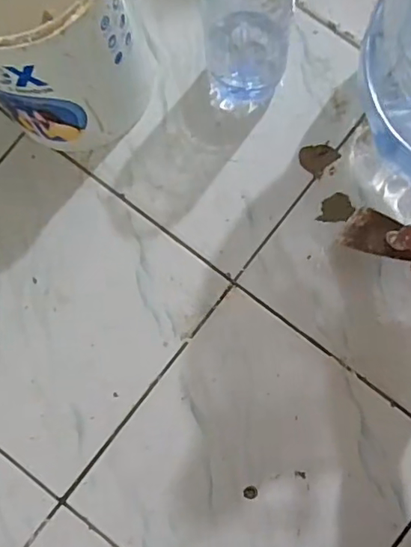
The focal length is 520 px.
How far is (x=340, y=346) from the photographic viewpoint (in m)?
0.544

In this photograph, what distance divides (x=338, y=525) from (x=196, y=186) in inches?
15.72

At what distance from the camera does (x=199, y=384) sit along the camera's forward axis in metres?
0.550

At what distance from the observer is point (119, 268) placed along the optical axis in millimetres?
586

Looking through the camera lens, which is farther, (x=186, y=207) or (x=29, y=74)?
(x=186, y=207)

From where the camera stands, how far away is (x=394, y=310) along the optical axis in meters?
0.545

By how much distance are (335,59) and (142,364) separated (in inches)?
16.19

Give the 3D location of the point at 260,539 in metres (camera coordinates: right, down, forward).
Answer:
(0.057, 0.278, 0.506)

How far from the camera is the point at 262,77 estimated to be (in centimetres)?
61.3

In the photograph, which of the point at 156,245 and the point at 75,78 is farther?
the point at 156,245

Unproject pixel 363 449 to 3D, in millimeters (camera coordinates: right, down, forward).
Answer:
(166, 186, 518)

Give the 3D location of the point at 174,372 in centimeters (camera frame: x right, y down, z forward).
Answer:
(-3.4, 11.0, 55.6)

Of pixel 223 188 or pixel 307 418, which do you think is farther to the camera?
pixel 223 188

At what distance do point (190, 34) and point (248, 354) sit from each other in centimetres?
38.4

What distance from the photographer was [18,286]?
1.939 ft

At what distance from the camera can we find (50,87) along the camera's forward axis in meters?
0.512

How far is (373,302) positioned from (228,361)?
16.9 centimetres

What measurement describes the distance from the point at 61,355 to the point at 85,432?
0.091 m

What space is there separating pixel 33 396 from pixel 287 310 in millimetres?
296

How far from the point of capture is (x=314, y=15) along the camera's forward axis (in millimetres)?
648

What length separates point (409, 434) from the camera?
518mm
